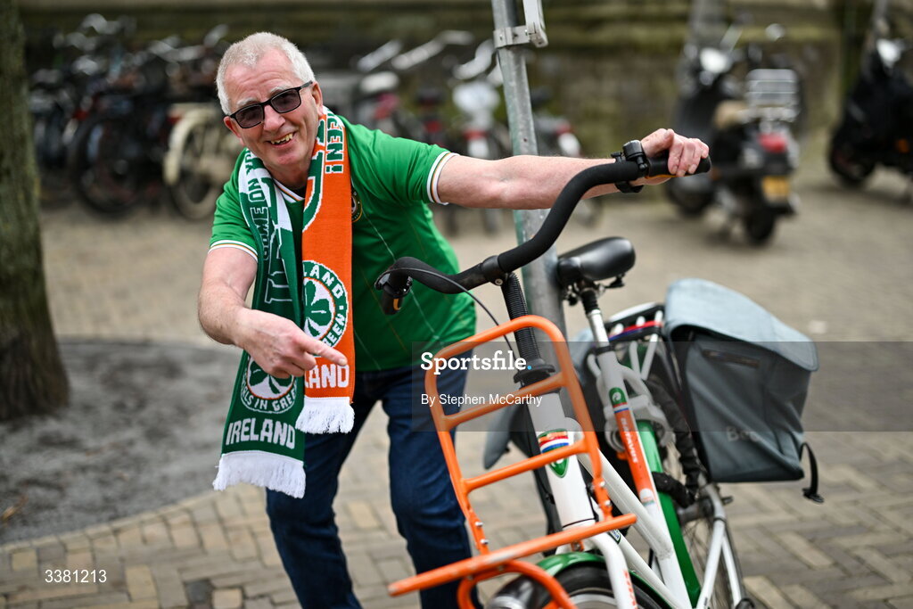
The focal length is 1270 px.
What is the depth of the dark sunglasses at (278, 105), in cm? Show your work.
Edge pixels: (228, 117), (312, 83)
Real span ~ 16.8 cm
Span in the image = sqrt((312 - 228)**2 + (117 - 83)**2) = 91 px
Distance from the camera = focal length * real span / span in the image = 1270 * 16.8 / 91 = 234.5 cm
